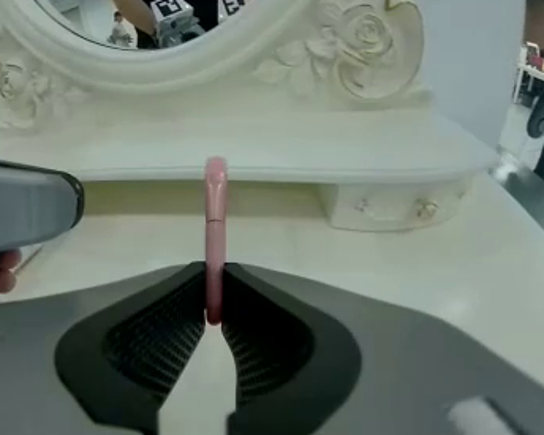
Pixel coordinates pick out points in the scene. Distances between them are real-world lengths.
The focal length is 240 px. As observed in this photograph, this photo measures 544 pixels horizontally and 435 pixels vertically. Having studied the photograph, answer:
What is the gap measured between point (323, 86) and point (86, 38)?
12.58 inches

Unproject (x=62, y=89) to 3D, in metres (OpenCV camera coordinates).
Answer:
(-0.291, -0.164, 0.219)

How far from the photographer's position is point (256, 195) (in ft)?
1.011

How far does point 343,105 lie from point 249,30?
0.150 metres

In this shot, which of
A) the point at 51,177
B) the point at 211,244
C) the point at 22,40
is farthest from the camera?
the point at 22,40

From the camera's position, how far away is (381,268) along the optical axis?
0.239 m

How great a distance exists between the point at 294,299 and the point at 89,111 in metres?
0.351

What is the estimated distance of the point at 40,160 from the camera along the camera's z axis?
0.208m

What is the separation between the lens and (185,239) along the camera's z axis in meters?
0.260

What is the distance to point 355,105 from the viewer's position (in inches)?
11.07

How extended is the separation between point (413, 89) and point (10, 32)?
1.836 feet

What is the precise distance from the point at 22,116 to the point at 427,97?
0.613 metres

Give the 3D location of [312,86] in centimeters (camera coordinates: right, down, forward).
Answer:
(5.4, -15.3, 26.0)

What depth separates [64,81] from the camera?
8.33 inches

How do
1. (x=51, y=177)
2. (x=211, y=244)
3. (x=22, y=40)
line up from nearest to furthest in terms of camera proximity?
1. (x=51, y=177)
2. (x=211, y=244)
3. (x=22, y=40)

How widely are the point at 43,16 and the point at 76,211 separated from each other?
33.6cm

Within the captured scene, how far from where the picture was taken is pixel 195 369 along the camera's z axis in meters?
0.173

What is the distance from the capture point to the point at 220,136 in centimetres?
24.7

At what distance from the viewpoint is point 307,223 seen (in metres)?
0.280

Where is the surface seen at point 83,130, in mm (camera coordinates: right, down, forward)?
(-277, -115, 266)

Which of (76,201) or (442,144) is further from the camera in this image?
(442,144)

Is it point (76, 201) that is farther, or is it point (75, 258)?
point (75, 258)
